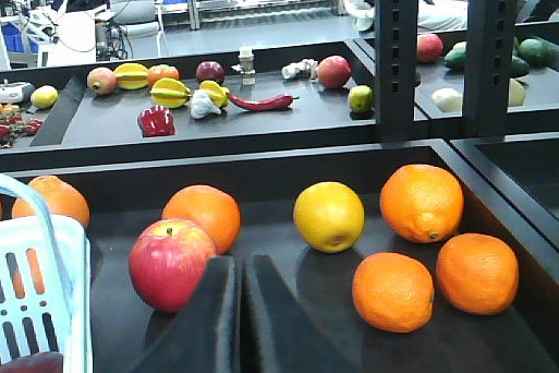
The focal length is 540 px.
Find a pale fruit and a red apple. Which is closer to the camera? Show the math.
Pale fruit: pixel (328, 209), depth ≈ 62.8 cm
Red apple: pixel (170, 253), depth ≈ 55.3 cm
Compare the depths: 55.3 < 62.8
Closer: red apple
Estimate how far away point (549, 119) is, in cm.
84.4
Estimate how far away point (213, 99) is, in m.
1.22
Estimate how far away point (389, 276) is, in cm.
49.9
